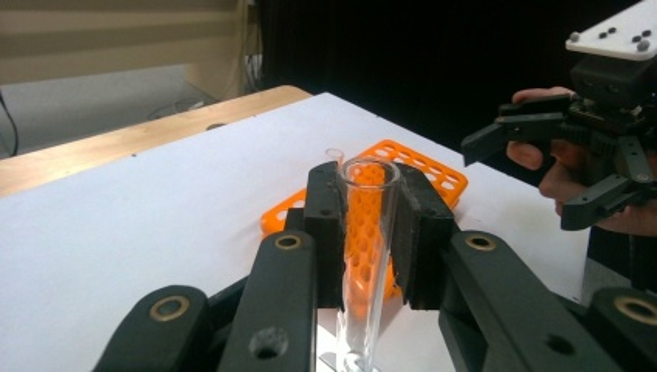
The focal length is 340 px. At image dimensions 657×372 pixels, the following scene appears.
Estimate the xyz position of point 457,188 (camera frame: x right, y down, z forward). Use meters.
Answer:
(0.151, 0.003, 0.392)

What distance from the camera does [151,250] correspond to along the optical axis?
1.009ft

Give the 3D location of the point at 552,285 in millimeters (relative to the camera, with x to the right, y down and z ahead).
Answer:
(238, 106, 355)

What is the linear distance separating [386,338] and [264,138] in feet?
1.09

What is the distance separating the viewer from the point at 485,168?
54.2 centimetres

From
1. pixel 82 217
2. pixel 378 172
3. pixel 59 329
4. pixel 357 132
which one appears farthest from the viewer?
pixel 357 132

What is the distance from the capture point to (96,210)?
0.34 m

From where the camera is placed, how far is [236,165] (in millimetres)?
436

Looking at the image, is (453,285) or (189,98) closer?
(453,285)

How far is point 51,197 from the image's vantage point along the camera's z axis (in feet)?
1.11

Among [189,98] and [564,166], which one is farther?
[189,98]

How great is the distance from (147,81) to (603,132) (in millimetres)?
2351

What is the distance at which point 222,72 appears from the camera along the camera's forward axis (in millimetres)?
1889

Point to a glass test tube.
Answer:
(368,233)

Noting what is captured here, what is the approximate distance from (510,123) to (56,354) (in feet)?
1.23

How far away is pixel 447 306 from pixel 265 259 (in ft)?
0.14

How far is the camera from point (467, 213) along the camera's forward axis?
43.8 cm

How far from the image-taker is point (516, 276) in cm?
6.2
